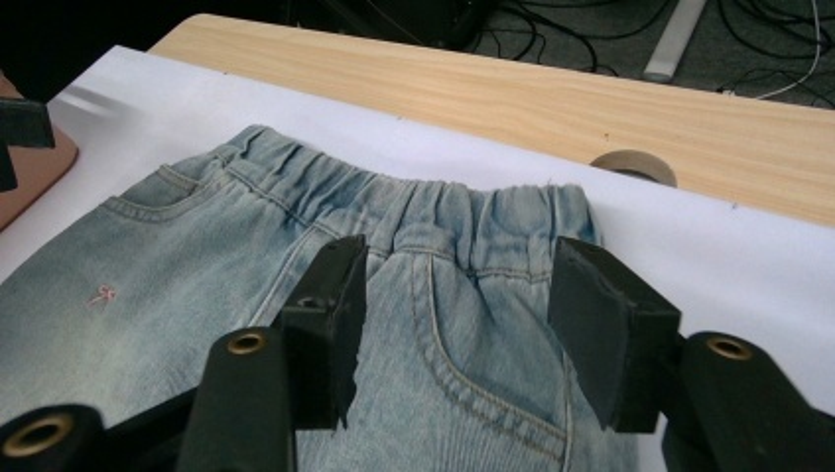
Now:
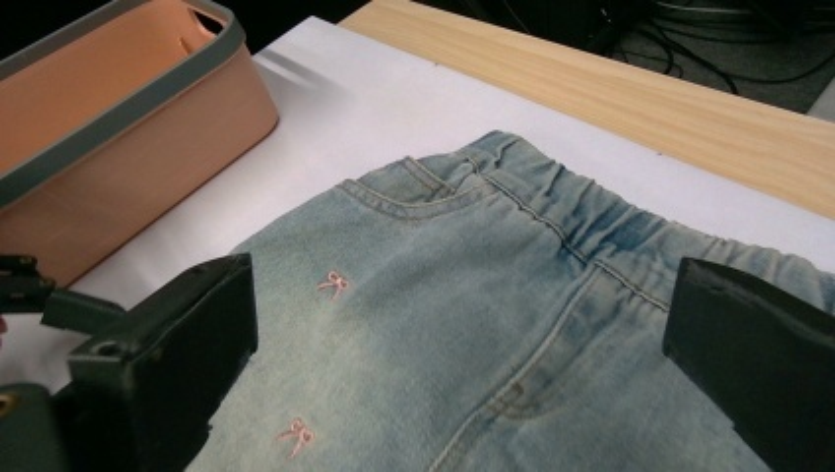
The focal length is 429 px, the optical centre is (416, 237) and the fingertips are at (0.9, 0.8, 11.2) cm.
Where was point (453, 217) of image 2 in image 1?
[197, 211]
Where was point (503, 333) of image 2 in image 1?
[233, 303]
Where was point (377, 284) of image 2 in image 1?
[132, 286]
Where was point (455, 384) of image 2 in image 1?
[189, 358]
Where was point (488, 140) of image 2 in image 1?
[240, 135]
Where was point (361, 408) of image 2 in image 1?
[114, 401]
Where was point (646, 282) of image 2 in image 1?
[352, 231]
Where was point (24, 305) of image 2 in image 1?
out of view
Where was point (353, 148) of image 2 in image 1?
[146, 166]
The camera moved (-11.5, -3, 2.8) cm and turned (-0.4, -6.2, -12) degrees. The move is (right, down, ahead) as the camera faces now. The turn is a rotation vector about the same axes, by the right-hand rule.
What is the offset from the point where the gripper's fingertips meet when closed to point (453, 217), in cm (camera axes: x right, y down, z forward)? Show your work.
Same point in image 1: (197, 211)
Lens distortion: small
Without the rotation = (197, 211) rotated by (0.4, 6.2, 12) degrees = (262, 171)
Parallax in x = 262 − 453 = -191 px
Pixels from centre = 262 − 416 = -154 px
Depth = (focal length × move right − pixels from centre × move ahead) ÷ parallax = (429 × (-11.5) − (-154) × 2.8) ÷ (-191) = (-4933.5 − (-431.2)) ÷ (-191) = -4502.3 ÷ (-191) = 23.6 cm
Right of the camera = (x − centre x) × depth ÷ focal length = (453 − 416) × 23.6 ÷ 429 = 2.0 cm
Down from the camera = (y − centre y) × depth ÷ focal length = (217 − 237) × 23.6 ÷ 429 = -1.1 cm
Offset = (right, down, depth) − fingertips = (2.0, -1.1, 23.6) − (0.9, 0.8, 11.2) = (1.1, -1.9, 12.4) cm
Is that point where the fingertips would close? no
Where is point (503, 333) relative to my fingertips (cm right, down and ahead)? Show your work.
Same point in image 1: (233, 303)
Lens distortion: small
Without the rotation = (233, 303) rotated by (0.4, 6.2, 12) degrees = (277, 264)
Parallax in x = 277 − 503 = -226 px
Pixels from centre = 277 − 416 = -139 px
Depth = (focal length × move right − pixels from centre × move ahead) ÷ parallax = (429 × (-11.5) − (-139) × 2.8) ÷ (-226) = (-4933.5 − (-389.2)) ÷ (-226) = -4544.3 ÷ (-226) = 20.1 cm
Right of the camera = (x − centre x) × depth ÷ focal length = (503 − 416) × 20.1 ÷ 429 = 4.1 cm
Down from the camera = (y − centre y) × depth ÷ focal length = (333 − 237) × 20.1 ÷ 429 = 4.5 cm
Offset = (right, down, depth) − fingertips = (4.1, 4.5, 20.1) − (0.9, 0.8, 11.2) = (3.2, 3.7, 8.9) cm
Is that point where the fingertips would close? no
